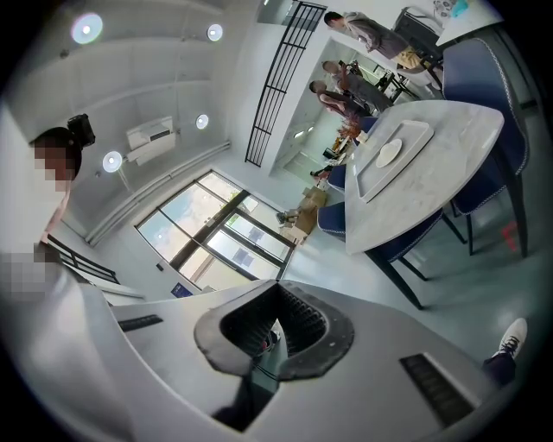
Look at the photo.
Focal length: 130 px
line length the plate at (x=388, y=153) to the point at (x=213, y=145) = 640cm.
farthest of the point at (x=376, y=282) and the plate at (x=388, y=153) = The point at (x=376, y=282).
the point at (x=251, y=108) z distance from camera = 378cm.
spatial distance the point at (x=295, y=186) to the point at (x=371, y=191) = 536cm.
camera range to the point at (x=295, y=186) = 563cm.
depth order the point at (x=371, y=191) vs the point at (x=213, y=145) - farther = The point at (x=213, y=145).
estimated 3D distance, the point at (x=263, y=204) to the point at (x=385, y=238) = 475cm.
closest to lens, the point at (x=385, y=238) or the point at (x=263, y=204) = The point at (x=385, y=238).
